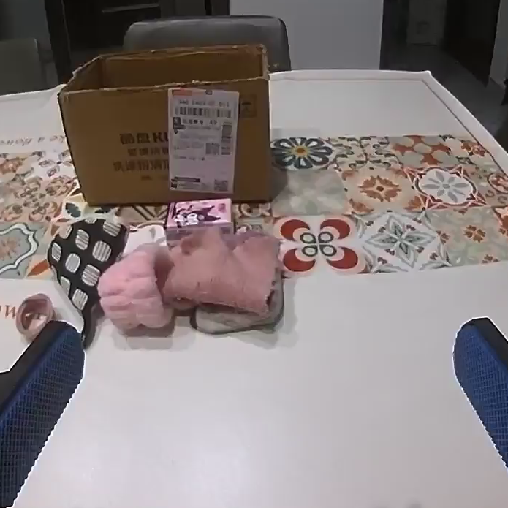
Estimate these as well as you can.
If the fluffy pink cloth at <215, 269> is your reference, is the cardboard box at <113, 104> up or down in this image?
=> up
which way does the fluffy pink cloth at <215, 269> need to move to get to the cardboard box at <113, 104>? left or right?
=> left
